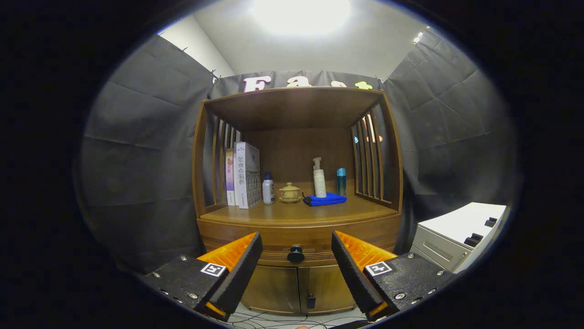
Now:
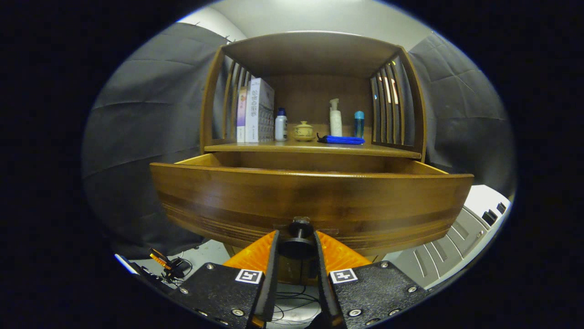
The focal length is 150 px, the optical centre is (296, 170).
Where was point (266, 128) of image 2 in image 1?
[254, 191]
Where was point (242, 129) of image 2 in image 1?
[232, 194]
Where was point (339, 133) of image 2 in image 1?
[323, 192]
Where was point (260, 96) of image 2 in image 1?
[246, 162]
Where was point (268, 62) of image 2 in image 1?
[252, 119]
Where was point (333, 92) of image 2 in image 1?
[316, 146]
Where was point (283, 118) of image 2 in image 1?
[269, 182]
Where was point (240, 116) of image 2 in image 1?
[228, 180]
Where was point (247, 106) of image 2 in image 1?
[234, 172]
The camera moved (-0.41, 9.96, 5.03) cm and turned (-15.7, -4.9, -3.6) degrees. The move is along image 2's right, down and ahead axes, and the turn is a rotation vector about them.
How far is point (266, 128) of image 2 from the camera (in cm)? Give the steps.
Match in image 1: (254, 191)
Lens distortion: too large to triangulate
Depth by eye ≈ 49.8 cm
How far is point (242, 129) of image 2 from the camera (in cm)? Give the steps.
Match in image 1: (232, 194)
Lens distortion: too large to triangulate
Depth by eye ≈ 47.0 cm
